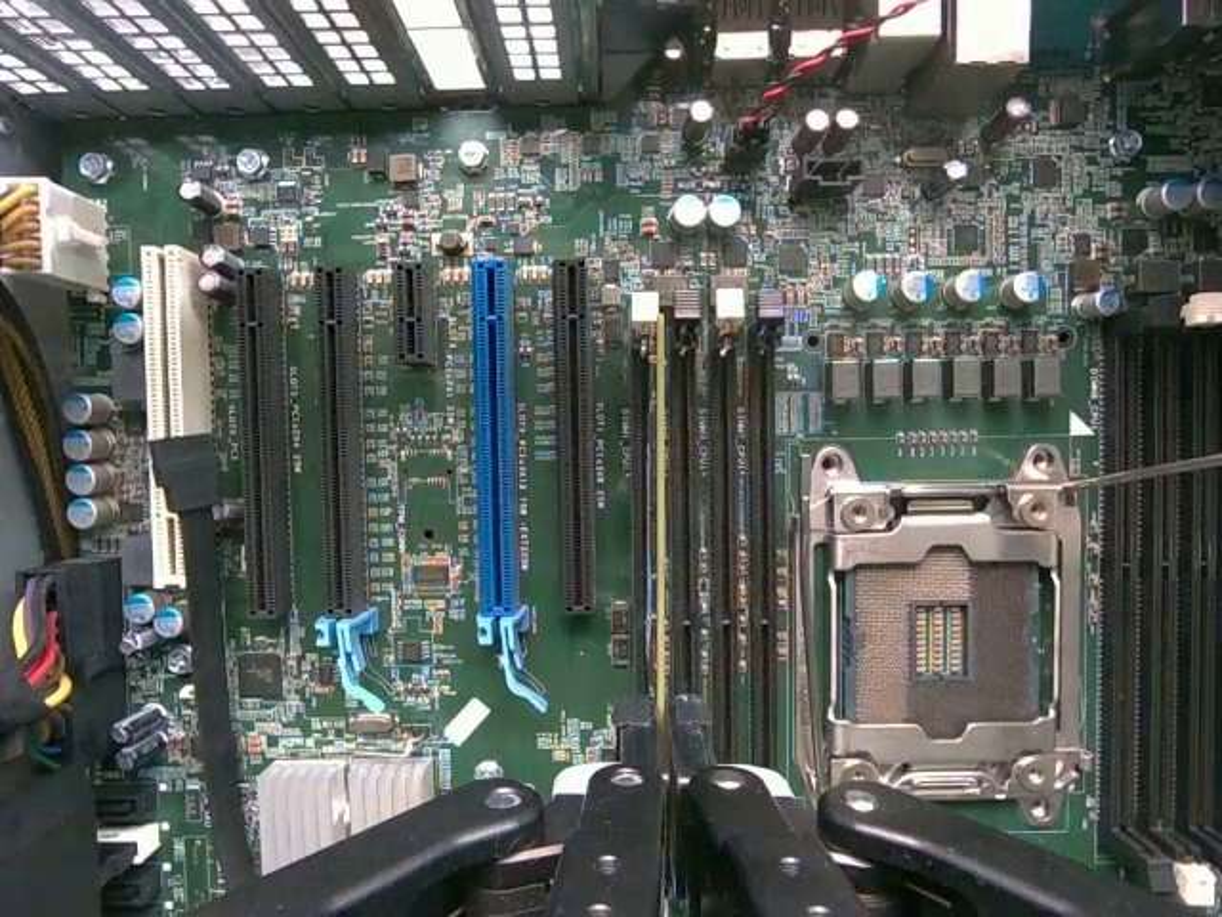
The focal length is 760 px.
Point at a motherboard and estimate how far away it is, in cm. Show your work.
Position in the image: (596, 405)
Opposite edges: (73, 518), (1101, 465)
Size in pixels = √((1101 − 73)² + (518 − 465)²) = 1029 px
Physical size ≈ 26.9 cm
Depth = focal length × physical size / size in pixels = 760 × 26.9 / 1029 = 19.9 cm
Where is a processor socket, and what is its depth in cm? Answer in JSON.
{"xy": [940, 593], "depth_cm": 19.6}
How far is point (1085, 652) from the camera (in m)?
0.199
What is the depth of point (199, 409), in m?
0.192
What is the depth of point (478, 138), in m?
0.196
